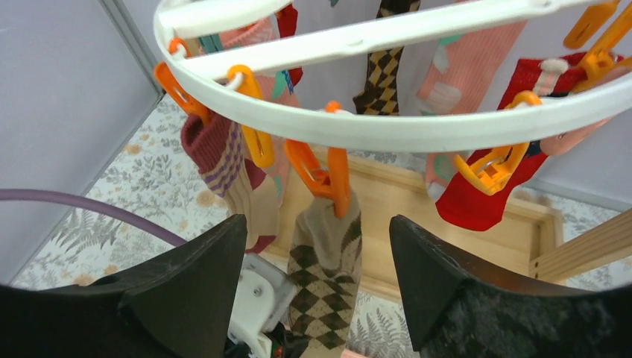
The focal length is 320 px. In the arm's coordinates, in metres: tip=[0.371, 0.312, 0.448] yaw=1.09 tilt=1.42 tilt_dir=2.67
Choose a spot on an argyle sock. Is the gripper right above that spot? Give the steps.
Argyle sock: at (328, 290)
Spot straight below the gripper: (325, 308)
Gap right in the picture ≈ 0.003 m
Gap up in the picture ≈ 0.015 m
Picture right, in the arm's axes = (cos(yaw), sin(yaw)) = (cos(1.09), sin(1.09)) = (0.462, 0.887)
Picture up, in the arm's axes = (-sin(yaw), cos(yaw)) = (-0.887, 0.462)
Move = gap right × picture right + gap up × picture up = 0.003 × (0.462, 0.887) + 0.015 × (-0.887, 0.462) = (-0.012, 0.010) m
Target = tip + move = (0.371, 0.312) + (-0.012, 0.010) = (0.359, 0.322) m
Distance to move = √((-0.012)² + 0.010²) = 0.016 m
Lined up (within 0.02 m)? 0.016 < 0.02, so yes
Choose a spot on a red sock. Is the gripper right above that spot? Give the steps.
Red sock: at (288, 19)
Spot straight below the gripper: (325, 308)
Gap right in the picture ≈ -0.035 m
Gap up in the picture ≈ 0.270 m
Picture right, in the arm's axes = (cos(yaw), sin(yaw)) = (cos(1.09), sin(1.09)) = (0.462, 0.887)
Picture up, in the arm's axes = (-sin(yaw), cos(yaw)) = (-0.887, 0.462)
Move = gap right × picture right + gap up × picture up = -0.035 × (0.462, 0.887) + 0.270 × (-0.887, 0.462) = (-0.256, 0.094) m
Target = tip + move = (0.371, 0.312) + (-0.256, 0.094) = (0.115, 0.406) m
Distance to move = √((-0.256)² + 0.094²) = 0.273 m
Lined up (within 0.02 m)? 0.273 ≥ 0.02, so no
